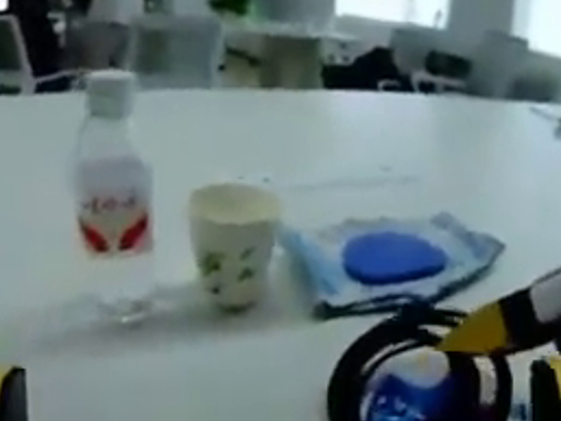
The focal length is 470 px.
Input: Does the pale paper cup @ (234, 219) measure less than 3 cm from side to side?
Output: No
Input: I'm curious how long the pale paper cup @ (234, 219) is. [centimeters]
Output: 9.9 cm
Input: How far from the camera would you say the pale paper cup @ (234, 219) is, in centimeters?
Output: 34.1 cm
